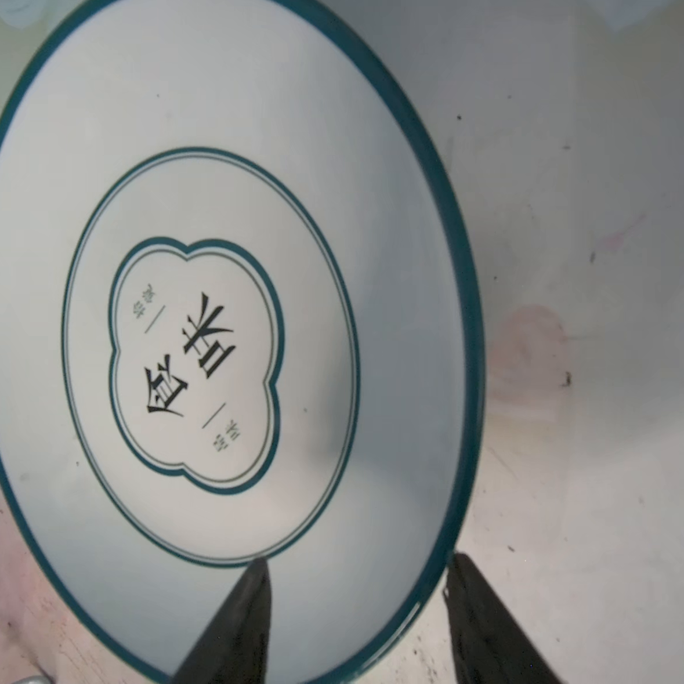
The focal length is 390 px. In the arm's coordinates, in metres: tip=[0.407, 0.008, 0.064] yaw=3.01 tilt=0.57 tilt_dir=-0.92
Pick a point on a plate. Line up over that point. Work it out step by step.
Plate: pixel (227, 348)
Spot straight below the gripper: (375, 539)
Offset right in the picture ≈ -0.056 m
Offset up in the picture ≈ 0.049 m
Picture right, in the arm's axes = (cos(yaw), sin(yaw)) = (cos(3.01), sin(3.01)) = (-0.991, 0.131)
Picture up, in the arm's axes = (-sin(yaw), cos(yaw)) = (-0.131, -0.991)
Move = offset right × picture right + offset up × picture up = -0.056 × (-0.991, 0.131) + 0.049 × (-0.131, -0.991) = (0.049, -0.056) m
Target = tip + move = (0.407, 0.008) + (0.049, -0.056) = (0.456, -0.048) m
Distance to move = √(0.049² + (-0.056)²) = 0.074 m
Lined up before the move (within 0.02 m)? 0.074 ≥ 0.02, so no
